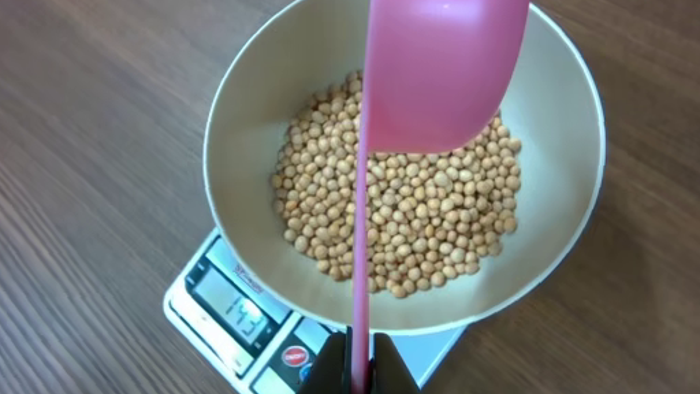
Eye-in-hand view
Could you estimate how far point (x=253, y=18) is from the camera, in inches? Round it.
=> About 14 inches.
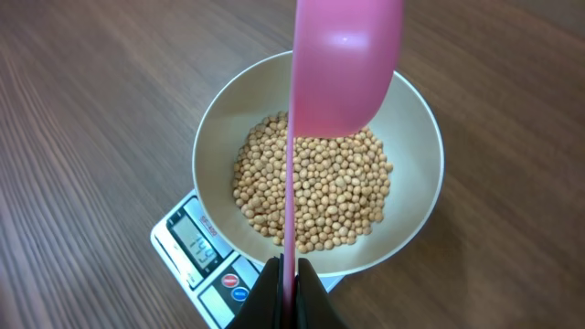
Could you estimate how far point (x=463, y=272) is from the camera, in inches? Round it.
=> About 10 inches.
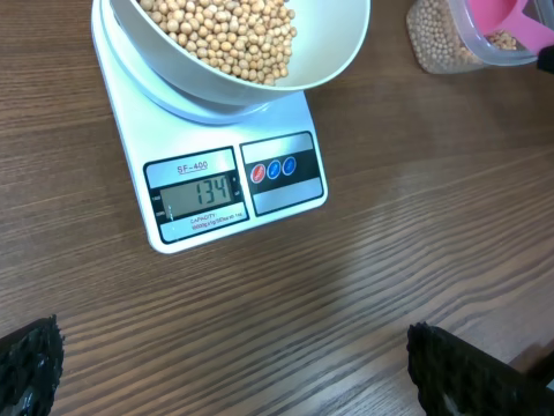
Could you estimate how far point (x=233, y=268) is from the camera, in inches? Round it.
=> About 11 inches.
